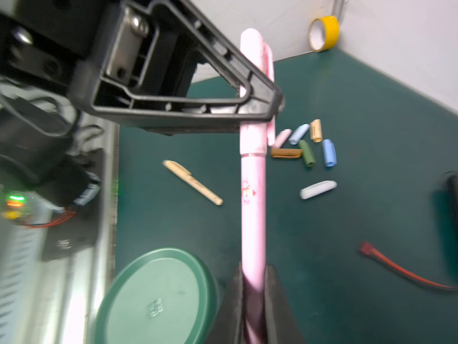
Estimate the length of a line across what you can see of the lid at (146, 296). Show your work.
True span ≈ 8.1 cm
Edge pixels: (105, 296), (217, 296)
Span in pixels = 217 - 105 = 112 px
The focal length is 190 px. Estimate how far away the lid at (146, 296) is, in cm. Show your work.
Distance from the camera = focal length × true span / span in pixels = 190 × 8.1 / 112 = 13.7 cm
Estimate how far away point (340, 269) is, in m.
0.247
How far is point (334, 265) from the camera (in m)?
0.251
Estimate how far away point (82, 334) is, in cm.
21.5
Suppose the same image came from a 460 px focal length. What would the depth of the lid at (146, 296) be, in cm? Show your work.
Distance from the camera = focal length × true span / span in pixels = 460 × 8.1 / 112 = 33.3 cm
